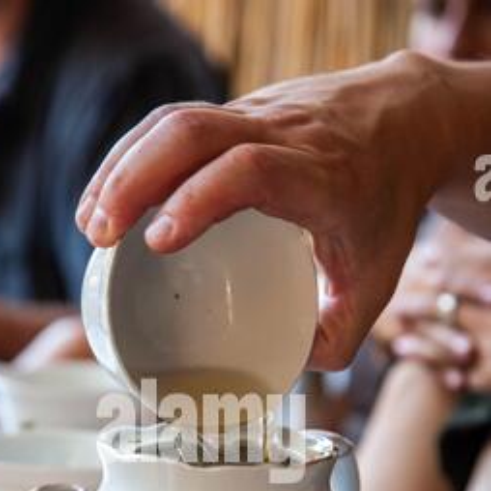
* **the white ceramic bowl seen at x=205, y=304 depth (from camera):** 89 centimetres
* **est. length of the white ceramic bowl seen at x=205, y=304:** 10 centimetres
